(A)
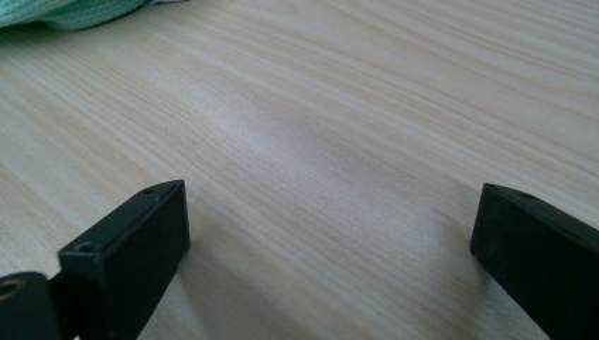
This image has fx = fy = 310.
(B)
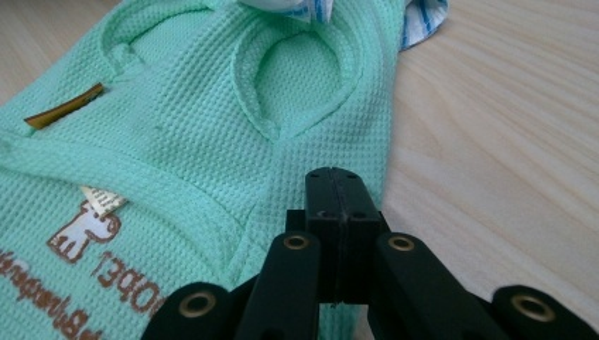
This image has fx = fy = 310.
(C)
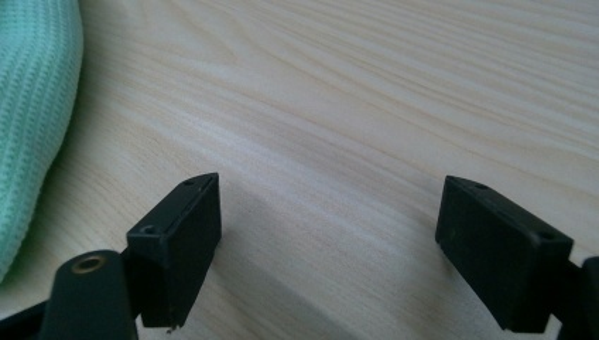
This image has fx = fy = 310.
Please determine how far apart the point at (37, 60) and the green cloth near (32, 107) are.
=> 2.2cm
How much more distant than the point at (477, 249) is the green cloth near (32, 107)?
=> 3.0cm
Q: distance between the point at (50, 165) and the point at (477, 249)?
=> 14.0cm
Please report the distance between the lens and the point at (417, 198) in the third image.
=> 11.1cm
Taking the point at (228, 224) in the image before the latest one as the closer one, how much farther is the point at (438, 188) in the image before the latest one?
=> 2.5cm
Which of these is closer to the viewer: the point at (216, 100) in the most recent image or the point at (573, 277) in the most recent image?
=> the point at (573, 277) in the most recent image
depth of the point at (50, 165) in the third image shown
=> 11.0cm
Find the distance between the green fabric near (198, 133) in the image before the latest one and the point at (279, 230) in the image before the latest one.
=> 4.1cm
